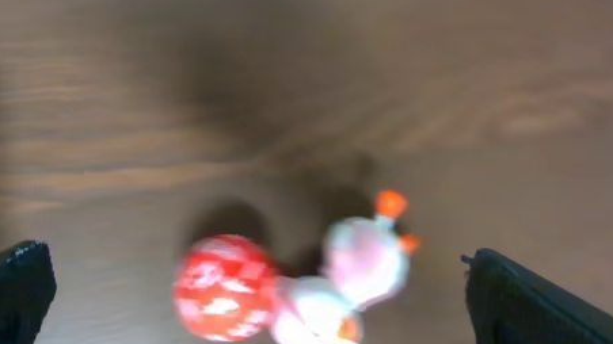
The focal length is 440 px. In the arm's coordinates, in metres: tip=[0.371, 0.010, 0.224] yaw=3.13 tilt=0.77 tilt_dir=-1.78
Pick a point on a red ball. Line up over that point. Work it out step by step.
Red ball: at (225, 287)
Where the gripper would land: (200, 270)
Gap right in the image ~ 0.014 m
Gap up in the image ~ -0.009 m
Image right, in the arm's axes = (cos(yaw), sin(yaw)) = (cos(3.13), sin(3.13)) = (-1.000, 0.012)
Image up, in the arm's axes = (-sin(yaw), cos(yaw)) = (-0.012, -1.000)
Move = gap right * image right + gap up * image up = 0.014 * (-1.000, 0.012) + (-0.009) * (-0.012, -1.000) = (-0.014, 0.009) m
Target = tip + move = (0.371, 0.010) + (-0.014, 0.009) = (0.357, 0.019) m
Length of the move = sqrt((-0.014)**2 + 0.009**2) = 0.017 m
Already lined up (within 0.02 m)? 0.017 < 0.02, so yes
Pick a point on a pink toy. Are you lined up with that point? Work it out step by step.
Pink toy: at (346, 283)
Where the gripper would land: (200, 270)
Gap right in the image ~ 0.096 m
Gap up in the image ~ -0.008 m
Image right, in the arm's axes = (cos(yaw), sin(yaw)) = (cos(3.13), sin(3.13)) = (-1.000, 0.012)
Image up, in the arm's axes = (-sin(yaw), cos(yaw)) = (-0.012, -1.000)
Move = gap right * image right + gap up * image up = 0.096 * (-1.000, 0.012) + (-0.008) * (-0.012, -1.000) = (-0.096, 0.009) m
Target = tip + move = (0.371, 0.010) + (-0.096, 0.009) = (0.275, 0.019) m
Length of the move = sqrt((-0.096)**2 + 0.009**2) = 0.096 m
Lined up (within 0.02 m)? 0.096 >= 0.02, so no
